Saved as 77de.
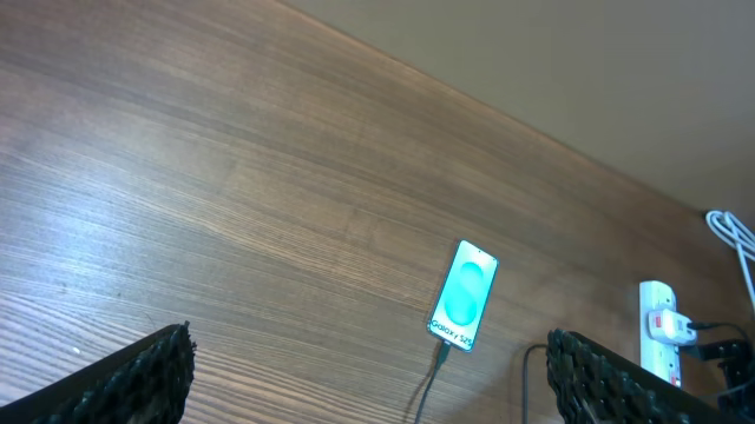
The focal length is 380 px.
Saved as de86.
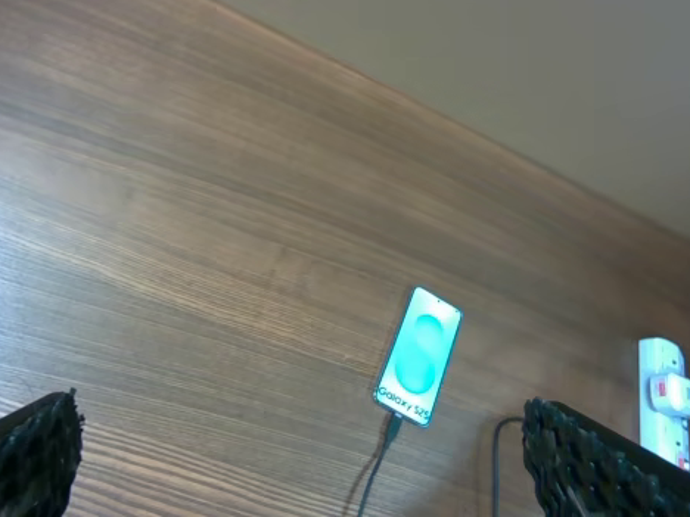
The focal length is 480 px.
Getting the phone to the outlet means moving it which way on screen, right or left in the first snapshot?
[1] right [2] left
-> [1]
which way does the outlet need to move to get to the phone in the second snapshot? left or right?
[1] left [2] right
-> [1]
